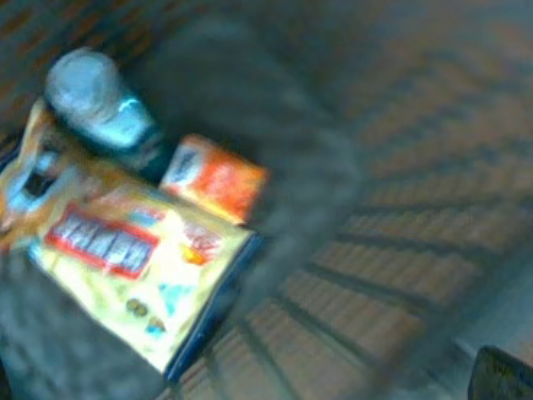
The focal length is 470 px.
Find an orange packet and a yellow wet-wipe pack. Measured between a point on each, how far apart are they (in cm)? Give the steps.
Orange packet: at (215, 178), depth ≈ 38.7 cm
Yellow wet-wipe pack: at (144, 257), depth ≈ 37.4 cm
Gap across the image ≈ 8.4 cm
Depth gap = 38.7 − 37.4 = 1.3 cm
Total distance = √(gap across the image² + depth gap²) = √(8.4² + 1.3²) = 8.5 cm
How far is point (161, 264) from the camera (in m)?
0.377
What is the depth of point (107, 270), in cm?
36.6
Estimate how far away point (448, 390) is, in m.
0.166
